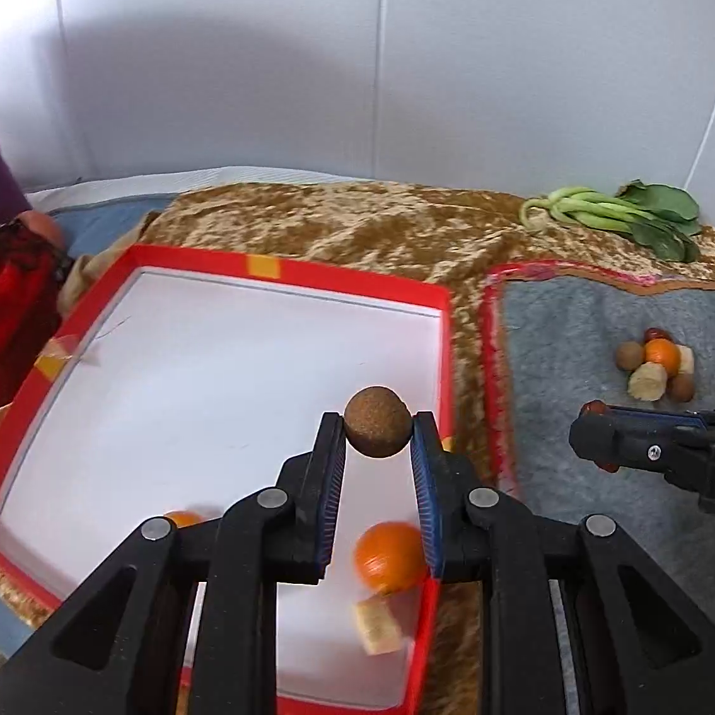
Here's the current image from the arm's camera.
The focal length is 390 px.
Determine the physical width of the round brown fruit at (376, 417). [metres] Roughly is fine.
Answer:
Approximately 0.02 meters.
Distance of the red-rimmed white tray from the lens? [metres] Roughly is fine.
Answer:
Its depth is about 0.24 meters.
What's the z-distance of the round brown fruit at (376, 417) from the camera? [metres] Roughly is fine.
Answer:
Somewhere near 0.11 meters.
